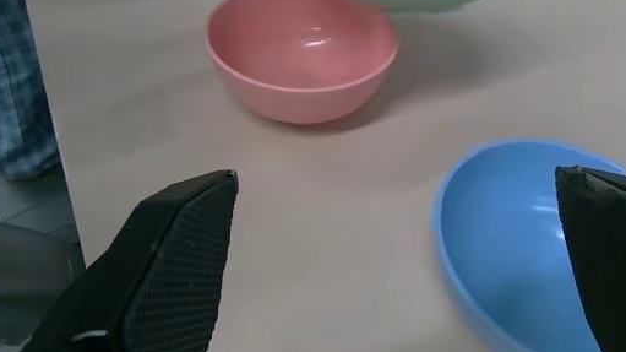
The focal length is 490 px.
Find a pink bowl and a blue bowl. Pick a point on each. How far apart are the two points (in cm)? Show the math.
Pink bowl: at (301, 52), depth ≈ 38.3 cm
Blue bowl: at (505, 264), depth ≈ 25.6 cm
Difference in the image plane ≈ 18.0 cm
Depth difference = 38.3 − 25.6 = 12.7 cm
Distance = √(difference in the image plane² + depth difference²) = √(18.0² + 12.7²) = 22.0 cm
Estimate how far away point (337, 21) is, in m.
0.379
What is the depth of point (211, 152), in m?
0.309
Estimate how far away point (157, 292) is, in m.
0.064
